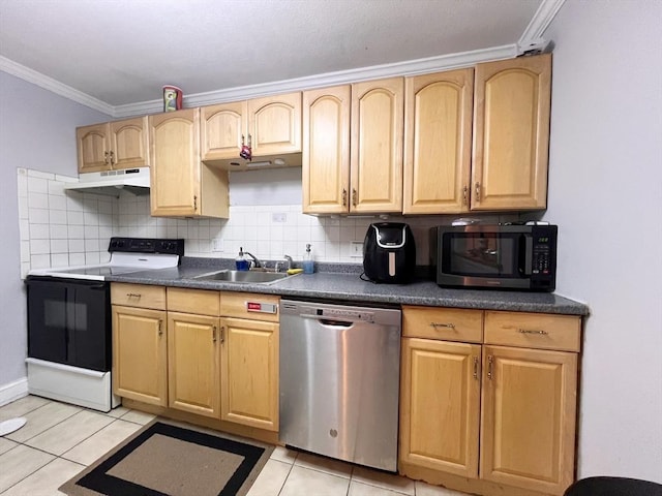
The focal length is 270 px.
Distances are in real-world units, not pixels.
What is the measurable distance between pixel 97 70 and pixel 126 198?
1040 millimetres

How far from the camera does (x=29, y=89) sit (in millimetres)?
1980

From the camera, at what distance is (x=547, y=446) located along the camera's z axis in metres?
1.14

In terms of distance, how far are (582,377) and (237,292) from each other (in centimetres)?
161

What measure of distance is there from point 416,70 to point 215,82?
4.77 ft

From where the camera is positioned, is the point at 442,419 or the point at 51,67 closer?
the point at 442,419

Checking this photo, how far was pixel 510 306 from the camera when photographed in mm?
1137

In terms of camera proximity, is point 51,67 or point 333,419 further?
point 51,67

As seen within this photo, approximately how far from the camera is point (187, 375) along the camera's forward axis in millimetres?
1633

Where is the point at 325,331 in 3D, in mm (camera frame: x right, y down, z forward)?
(-28, 410, 1349)

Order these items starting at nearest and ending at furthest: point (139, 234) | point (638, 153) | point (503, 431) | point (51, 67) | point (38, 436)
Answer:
point (638, 153)
point (503, 431)
point (38, 436)
point (51, 67)
point (139, 234)

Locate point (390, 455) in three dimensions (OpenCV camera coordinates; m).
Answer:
(0.28, 0.98, 1.29)

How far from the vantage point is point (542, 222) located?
4.40ft

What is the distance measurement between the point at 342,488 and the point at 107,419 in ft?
5.10

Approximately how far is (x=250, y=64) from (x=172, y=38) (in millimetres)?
457

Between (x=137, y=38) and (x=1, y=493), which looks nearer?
(x=1, y=493)

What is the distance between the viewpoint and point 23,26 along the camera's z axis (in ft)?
4.94

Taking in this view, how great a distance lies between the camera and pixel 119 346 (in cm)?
178

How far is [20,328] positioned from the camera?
198 cm

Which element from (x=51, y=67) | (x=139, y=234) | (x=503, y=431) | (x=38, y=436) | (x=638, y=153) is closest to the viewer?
(x=638, y=153)

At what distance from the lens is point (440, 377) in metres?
1.24

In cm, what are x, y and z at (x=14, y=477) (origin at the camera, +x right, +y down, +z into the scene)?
(-151, 110, 131)

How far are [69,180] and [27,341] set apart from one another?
126 cm
